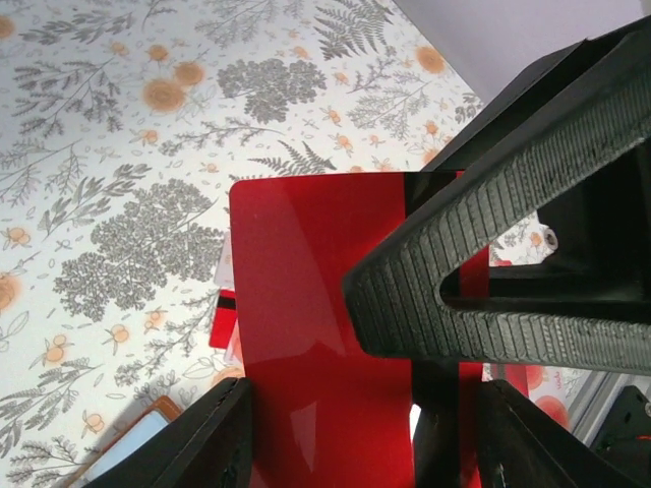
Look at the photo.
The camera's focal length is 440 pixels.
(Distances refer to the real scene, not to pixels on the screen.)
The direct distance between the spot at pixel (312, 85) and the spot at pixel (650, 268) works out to 50.0 cm.
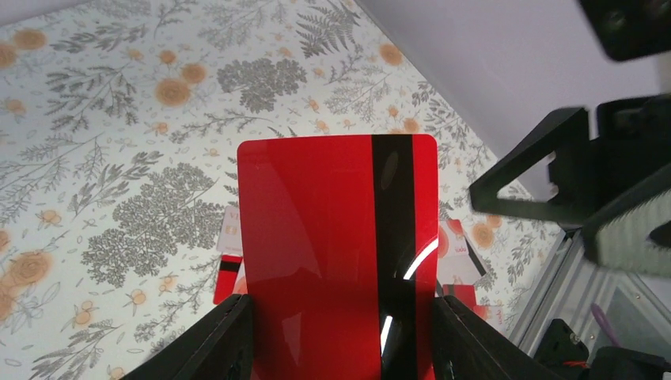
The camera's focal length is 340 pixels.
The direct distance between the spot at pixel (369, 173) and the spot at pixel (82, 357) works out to 36.1 cm.
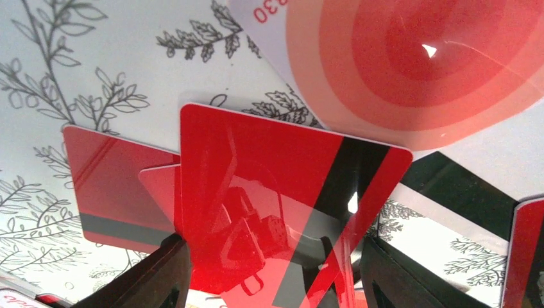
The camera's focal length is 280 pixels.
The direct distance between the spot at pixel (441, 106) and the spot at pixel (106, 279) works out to 14.1 cm.
